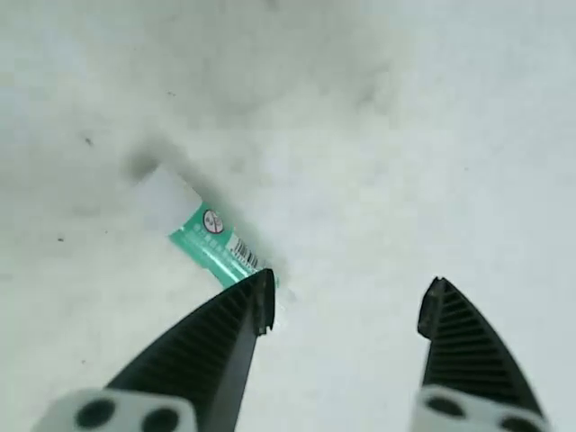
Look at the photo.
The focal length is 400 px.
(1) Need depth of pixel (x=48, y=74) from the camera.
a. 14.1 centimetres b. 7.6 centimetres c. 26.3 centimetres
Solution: a
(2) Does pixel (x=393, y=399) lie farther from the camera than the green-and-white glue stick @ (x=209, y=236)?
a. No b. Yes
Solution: b
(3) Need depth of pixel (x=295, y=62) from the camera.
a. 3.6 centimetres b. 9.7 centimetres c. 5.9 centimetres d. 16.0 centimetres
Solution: d
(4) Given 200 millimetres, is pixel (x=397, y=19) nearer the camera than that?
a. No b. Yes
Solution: b
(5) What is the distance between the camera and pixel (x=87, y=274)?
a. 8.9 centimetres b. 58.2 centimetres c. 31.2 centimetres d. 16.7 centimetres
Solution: d
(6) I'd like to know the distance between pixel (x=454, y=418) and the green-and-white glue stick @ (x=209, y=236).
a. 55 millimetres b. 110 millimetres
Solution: b
